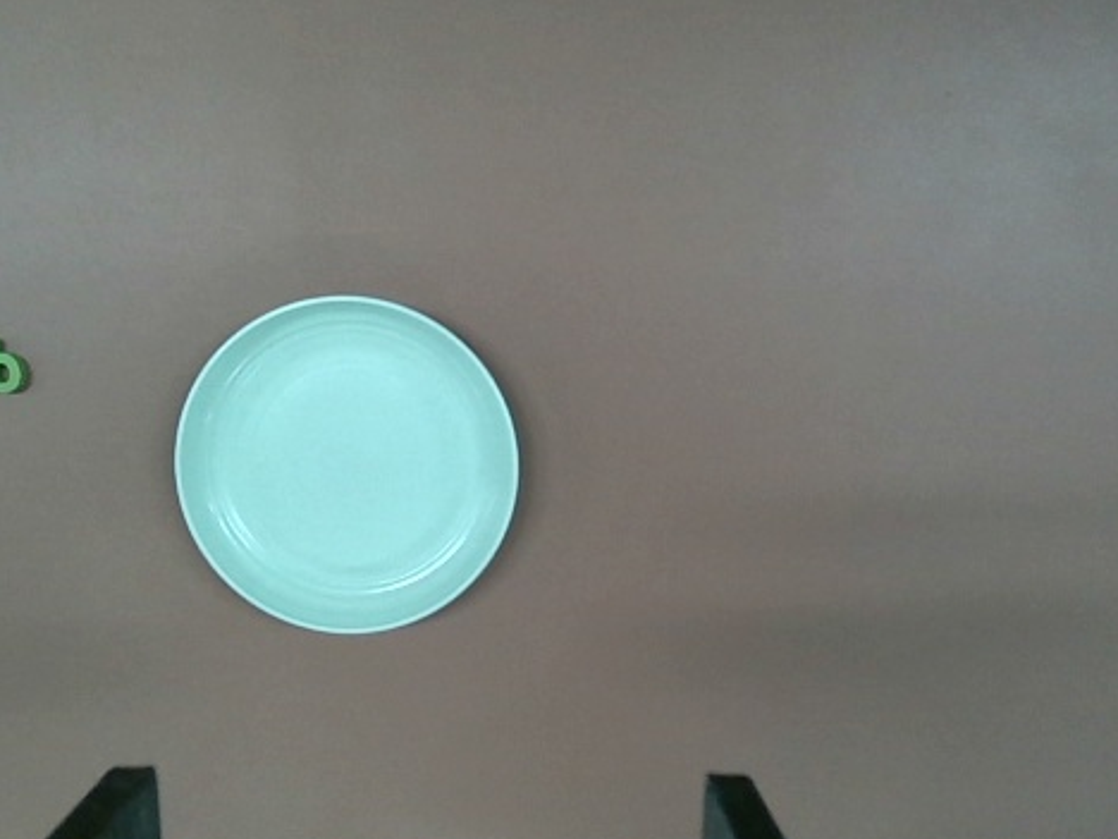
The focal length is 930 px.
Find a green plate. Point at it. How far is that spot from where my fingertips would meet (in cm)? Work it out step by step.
Where the fingertips would meet: at (439, 794), depth ≈ 16.4 cm
Green plate: at (349, 467), depth ≈ 55.6 cm
Ahead = object depth - fingertip depth = 55.6 - 16.4 = 39.2 cm
Right of the fingertips ≈ -7.9 cm
Down from the fingertips ≈ -5.4 cm
Straight-line distance = √(ahead² + right² + down²) = √(39.2² + (-7.9)² + (-5.4)²) = 40.4 cm
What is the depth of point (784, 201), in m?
0.536
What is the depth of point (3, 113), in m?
0.525
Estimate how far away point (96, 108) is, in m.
0.525
